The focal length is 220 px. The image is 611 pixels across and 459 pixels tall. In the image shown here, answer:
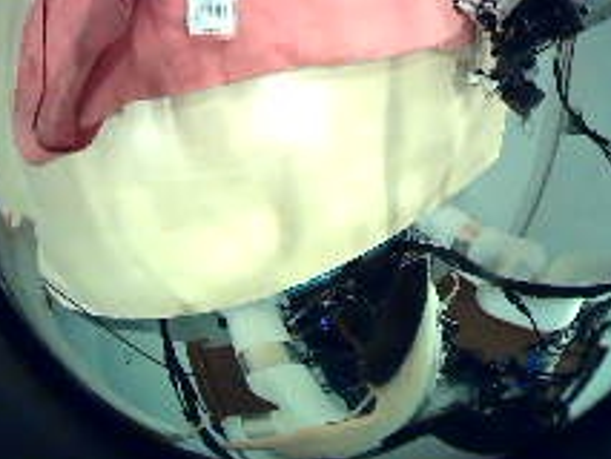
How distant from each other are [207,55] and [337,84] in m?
0.145

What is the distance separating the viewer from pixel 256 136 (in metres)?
0.218

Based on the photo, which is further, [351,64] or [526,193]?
[526,193]

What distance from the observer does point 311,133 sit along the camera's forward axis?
237mm

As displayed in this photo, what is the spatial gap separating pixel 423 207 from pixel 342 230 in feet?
0.679

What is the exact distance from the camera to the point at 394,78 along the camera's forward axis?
22.4 cm

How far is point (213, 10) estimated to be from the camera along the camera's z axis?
0.318 feet

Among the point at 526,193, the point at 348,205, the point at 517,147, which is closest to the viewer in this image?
the point at 348,205

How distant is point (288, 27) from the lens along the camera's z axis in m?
0.134

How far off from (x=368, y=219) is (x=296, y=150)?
7.62 inches

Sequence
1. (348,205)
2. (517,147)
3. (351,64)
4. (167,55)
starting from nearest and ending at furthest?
(167,55) → (351,64) → (348,205) → (517,147)

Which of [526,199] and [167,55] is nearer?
[167,55]

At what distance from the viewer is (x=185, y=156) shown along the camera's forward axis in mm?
207

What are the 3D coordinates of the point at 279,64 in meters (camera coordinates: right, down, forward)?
(-0.030, -0.140, 0.157)

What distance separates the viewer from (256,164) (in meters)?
0.240

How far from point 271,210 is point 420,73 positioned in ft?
0.955

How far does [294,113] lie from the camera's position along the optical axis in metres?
0.214

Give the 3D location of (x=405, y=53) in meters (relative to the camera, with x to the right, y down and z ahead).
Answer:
(0.134, -0.218, 0.199)

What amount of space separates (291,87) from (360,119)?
0.104 metres

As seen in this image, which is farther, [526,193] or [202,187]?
[526,193]

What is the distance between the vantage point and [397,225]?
0.438m

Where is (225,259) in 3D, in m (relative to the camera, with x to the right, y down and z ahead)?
(-0.106, 0.048, 0.318)

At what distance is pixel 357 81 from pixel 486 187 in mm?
1299
